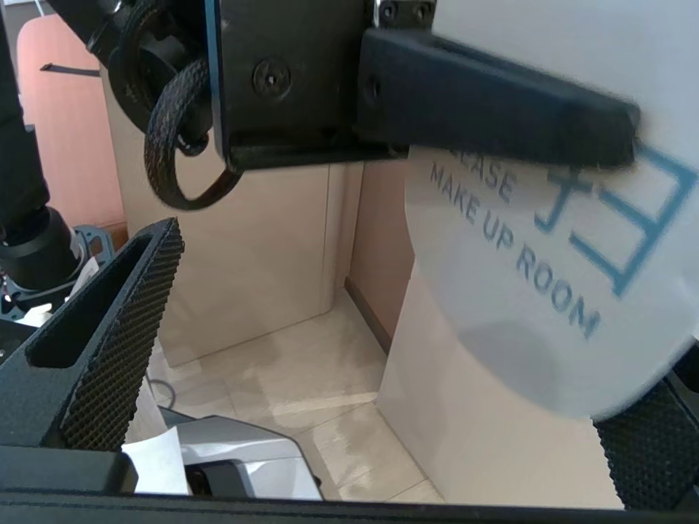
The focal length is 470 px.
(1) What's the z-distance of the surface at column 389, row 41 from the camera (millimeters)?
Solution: 104
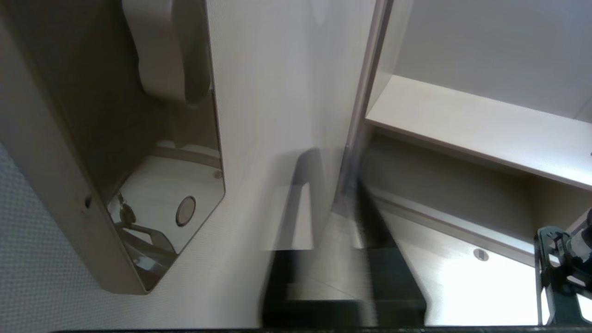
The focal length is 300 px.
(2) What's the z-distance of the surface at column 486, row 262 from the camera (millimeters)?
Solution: 1111
